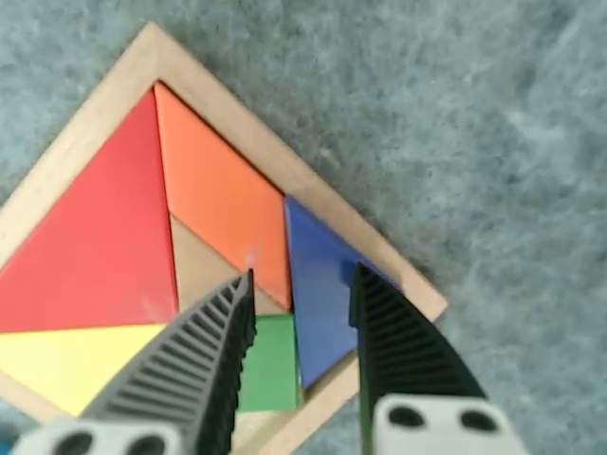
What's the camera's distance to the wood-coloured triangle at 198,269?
13.0 cm.
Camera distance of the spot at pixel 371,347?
9.5 cm.
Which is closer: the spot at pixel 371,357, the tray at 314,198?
The spot at pixel 371,357.
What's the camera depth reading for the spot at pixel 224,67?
12.5 cm.
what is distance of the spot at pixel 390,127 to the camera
13.2 cm.
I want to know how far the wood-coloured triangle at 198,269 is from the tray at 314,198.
4.1 cm.
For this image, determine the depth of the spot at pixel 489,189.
13.8 cm.
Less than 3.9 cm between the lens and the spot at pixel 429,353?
No.
